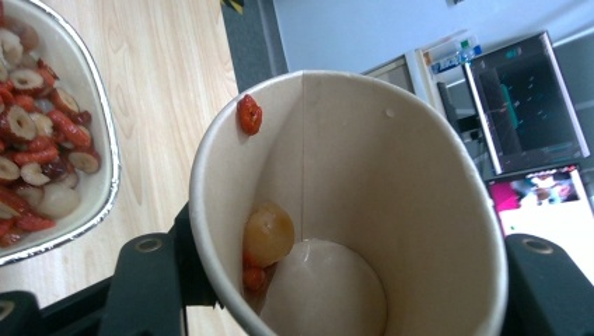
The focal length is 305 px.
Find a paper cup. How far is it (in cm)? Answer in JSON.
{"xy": [351, 203], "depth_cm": 13.6}
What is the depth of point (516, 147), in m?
1.482
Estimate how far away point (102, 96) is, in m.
0.185
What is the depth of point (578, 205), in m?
1.316
